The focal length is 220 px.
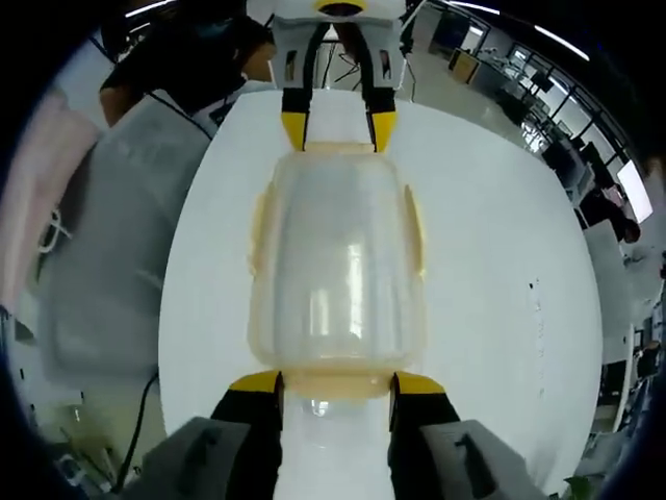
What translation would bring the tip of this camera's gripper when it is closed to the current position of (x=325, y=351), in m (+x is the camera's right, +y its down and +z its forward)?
(-0.020, 0.016, 0.044)

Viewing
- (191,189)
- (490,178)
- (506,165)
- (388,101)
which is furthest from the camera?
(506,165)

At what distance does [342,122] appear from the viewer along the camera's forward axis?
0.36m

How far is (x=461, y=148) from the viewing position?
38.5cm

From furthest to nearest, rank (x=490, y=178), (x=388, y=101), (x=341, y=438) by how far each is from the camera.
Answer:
1. (x=490, y=178)
2. (x=341, y=438)
3. (x=388, y=101)

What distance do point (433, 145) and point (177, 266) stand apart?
496 mm

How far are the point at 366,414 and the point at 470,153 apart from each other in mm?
536

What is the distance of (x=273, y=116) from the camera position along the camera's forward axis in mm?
350

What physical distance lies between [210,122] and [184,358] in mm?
731

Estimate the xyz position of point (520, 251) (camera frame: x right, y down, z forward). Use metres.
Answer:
(0.354, -0.026, 0.307)

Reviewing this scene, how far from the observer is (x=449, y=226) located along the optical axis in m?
0.30

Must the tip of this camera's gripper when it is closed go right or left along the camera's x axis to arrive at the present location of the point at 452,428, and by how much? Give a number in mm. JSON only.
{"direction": "right", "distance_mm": 27}

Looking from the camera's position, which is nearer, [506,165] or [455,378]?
[455,378]

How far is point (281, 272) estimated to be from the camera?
19.6 centimetres

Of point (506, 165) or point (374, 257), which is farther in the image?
point (506, 165)

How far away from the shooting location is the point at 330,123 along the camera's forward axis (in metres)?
0.35

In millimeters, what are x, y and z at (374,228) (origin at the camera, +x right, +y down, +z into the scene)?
(38, -36, 213)

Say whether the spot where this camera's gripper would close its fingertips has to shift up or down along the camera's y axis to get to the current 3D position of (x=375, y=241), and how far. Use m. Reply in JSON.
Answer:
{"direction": "up", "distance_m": 0.079}

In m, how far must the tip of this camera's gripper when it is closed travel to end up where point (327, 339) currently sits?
0.05

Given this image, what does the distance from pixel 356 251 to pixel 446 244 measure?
0.16 m

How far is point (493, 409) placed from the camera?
206mm

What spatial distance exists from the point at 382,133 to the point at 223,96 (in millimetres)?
835

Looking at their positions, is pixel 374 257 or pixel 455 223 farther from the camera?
pixel 455 223

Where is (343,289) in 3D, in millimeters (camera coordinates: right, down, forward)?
(7, 21, 194)

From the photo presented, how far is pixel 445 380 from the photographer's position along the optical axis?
220 mm

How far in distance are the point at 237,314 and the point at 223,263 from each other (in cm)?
6.6

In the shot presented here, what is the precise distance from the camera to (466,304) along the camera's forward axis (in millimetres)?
257
